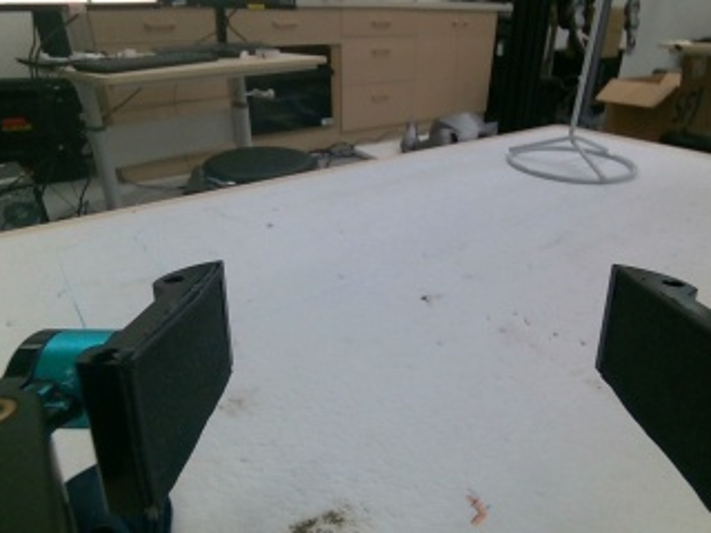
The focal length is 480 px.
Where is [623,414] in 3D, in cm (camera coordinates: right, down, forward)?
(11.6, 6.4, 20.4)

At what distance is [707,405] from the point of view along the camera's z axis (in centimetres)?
7.1

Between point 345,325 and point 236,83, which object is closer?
point 345,325

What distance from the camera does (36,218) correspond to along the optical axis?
1425 mm

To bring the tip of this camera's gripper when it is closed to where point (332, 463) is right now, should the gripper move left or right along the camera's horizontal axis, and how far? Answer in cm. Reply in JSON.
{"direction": "left", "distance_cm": 2.1}

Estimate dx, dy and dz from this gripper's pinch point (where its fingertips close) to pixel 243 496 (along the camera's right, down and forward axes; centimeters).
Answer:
(-5.2, 7.4, 5.8)

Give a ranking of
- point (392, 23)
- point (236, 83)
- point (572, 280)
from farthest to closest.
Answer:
point (392, 23) → point (236, 83) → point (572, 280)

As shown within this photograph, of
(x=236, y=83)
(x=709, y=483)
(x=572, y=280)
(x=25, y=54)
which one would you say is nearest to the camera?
(x=709, y=483)

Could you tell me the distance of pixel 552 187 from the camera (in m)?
0.465

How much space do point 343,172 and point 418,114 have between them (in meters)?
2.946

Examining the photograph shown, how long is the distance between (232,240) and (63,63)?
1.353m

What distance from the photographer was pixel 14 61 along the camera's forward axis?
2.394 m

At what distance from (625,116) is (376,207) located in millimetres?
2060

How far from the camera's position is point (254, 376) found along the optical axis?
22.7 cm

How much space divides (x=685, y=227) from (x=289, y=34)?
102.69 inches

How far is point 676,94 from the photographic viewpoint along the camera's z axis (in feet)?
6.498

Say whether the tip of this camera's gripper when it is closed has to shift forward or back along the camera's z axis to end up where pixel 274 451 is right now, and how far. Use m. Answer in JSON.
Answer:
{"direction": "forward", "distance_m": 0.076}

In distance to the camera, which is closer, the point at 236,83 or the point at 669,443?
the point at 669,443

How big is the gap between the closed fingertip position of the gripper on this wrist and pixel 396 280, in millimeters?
194

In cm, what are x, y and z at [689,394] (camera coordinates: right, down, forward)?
(5.4, 2.0, 7.5)

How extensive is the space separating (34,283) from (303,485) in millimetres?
236

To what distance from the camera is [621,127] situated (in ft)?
6.756

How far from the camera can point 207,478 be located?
17.8cm

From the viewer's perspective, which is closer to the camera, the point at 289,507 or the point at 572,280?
the point at 289,507

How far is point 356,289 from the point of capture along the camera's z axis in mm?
298

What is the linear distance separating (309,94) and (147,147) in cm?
124.0

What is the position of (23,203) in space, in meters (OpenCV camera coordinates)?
(-0.948, -0.180, 1.390)
